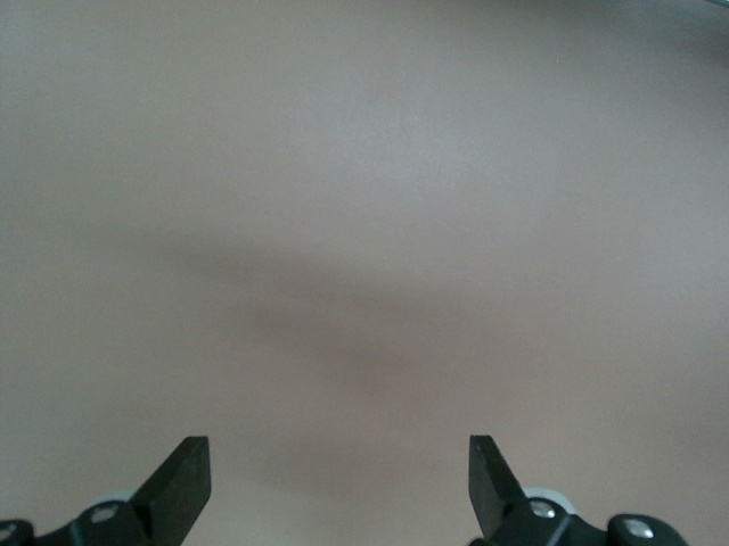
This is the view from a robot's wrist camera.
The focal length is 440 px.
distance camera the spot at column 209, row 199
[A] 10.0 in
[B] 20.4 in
[B] 20.4 in
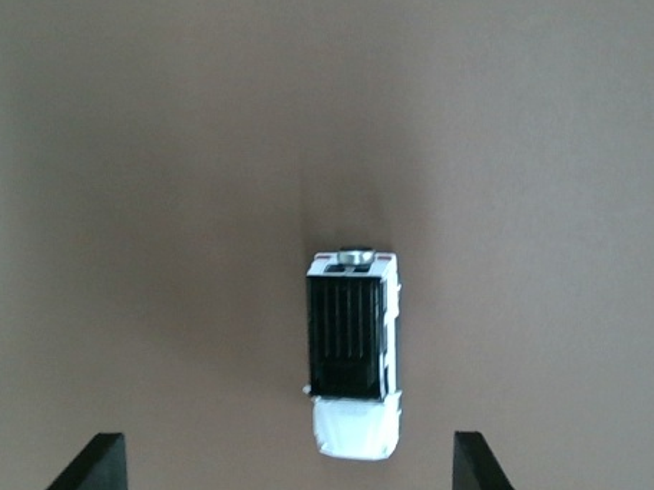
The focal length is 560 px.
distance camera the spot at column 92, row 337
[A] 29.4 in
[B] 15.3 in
[B] 15.3 in
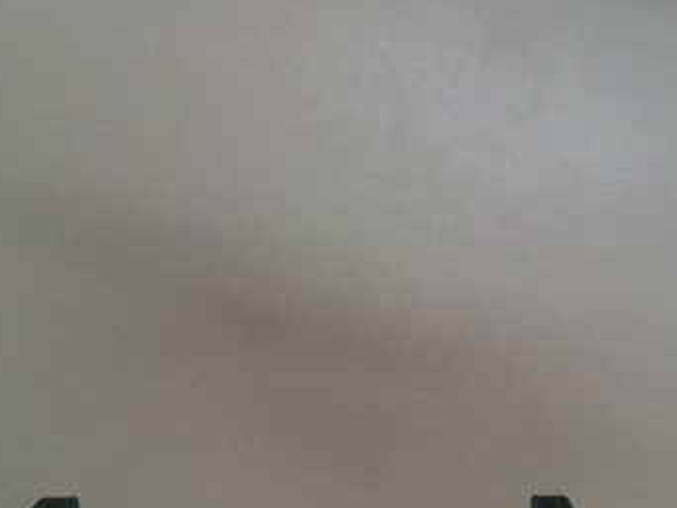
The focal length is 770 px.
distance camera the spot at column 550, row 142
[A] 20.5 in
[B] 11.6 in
[A] 20.5 in
